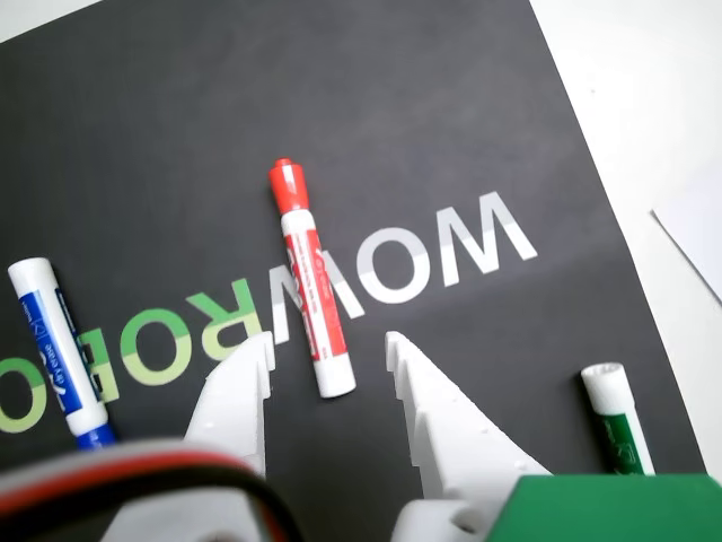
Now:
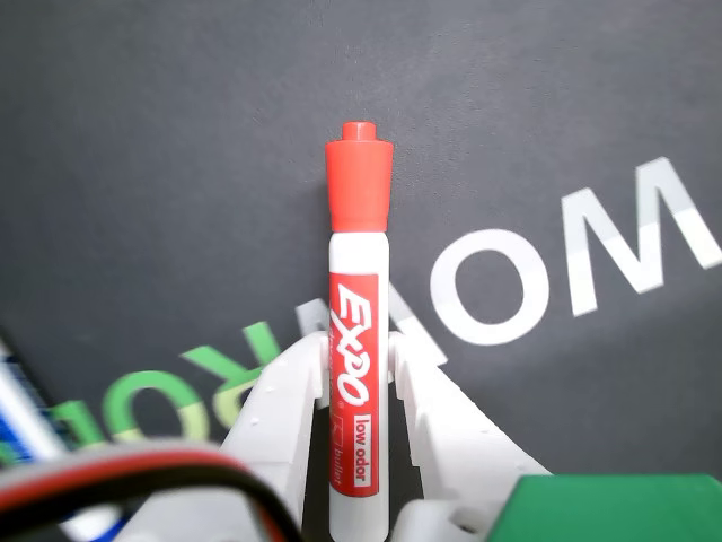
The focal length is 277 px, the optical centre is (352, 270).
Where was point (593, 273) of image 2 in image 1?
[456, 259]
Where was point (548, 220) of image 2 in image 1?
[428, 225]
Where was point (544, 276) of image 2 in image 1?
[426, 259]
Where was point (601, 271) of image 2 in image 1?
[461, 258]
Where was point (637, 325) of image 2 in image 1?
[486, 294]
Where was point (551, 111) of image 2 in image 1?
[429, 164]
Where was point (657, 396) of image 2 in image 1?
[505, 345]
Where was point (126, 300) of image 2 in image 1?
[155, 259]
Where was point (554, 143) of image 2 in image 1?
[431, 182]
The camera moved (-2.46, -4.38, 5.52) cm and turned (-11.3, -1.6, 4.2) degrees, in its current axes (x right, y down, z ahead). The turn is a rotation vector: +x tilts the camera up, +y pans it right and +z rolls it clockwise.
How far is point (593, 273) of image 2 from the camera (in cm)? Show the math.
In image 1: (456, 259)
Lens distortion: small
Corrected for the turn = (456, 259) rotated by (11.3, 1.6, -4.2) degrees = (465, 194)
Shift in x = 465 − 593 = -128 px
Pixels from centre = 465 − 352 = 113 px
Depth = (focal length × move right − pixels from centre × move ahead) ÷ shift = (277 × (-2.46) − 113 × 5.52) ÷ (-128) = (-681.42 − 623.76) ÷ (-128) = -1305.18 ÷ (-128) = 10.2 cm
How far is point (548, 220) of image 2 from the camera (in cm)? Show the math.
In image 1: (428, 225)
Lens distortion: small
Corrected for the turn = (428, 225) rotated by (11.3, 1.6, -4.2) degrees = (435, 159)
Shift in x = 435 − 548 = -113 px
Pixels from centre = 435 − 352 = 83 px
Depth = (focal length × move right − pixels from centre × move ahead) ÷ shift = (277 × (-2.46) − 83 × 5.52) ÷ (-113) = (-681.42 − 458.16) ÷ (-113) = -1139.58 ÷ (-113) = 10.1 cm
